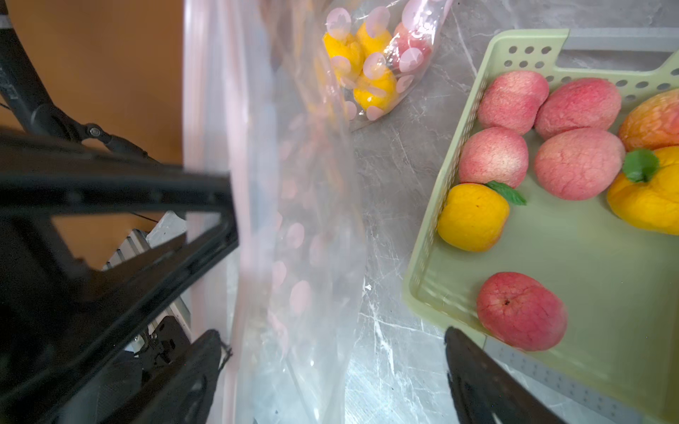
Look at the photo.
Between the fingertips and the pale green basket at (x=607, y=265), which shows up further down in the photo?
the fingertips

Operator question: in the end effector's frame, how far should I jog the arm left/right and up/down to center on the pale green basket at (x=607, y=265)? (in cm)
25.5 right, 5.7 down

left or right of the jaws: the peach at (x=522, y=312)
right

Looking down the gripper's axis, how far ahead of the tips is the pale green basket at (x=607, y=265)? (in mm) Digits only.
115

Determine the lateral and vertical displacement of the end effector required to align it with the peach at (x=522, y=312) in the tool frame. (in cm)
14.9 right, 6.6 down

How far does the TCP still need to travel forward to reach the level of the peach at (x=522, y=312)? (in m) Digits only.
0.072

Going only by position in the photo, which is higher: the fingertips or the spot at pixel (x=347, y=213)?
the spot at pixel (x=347, y=213)

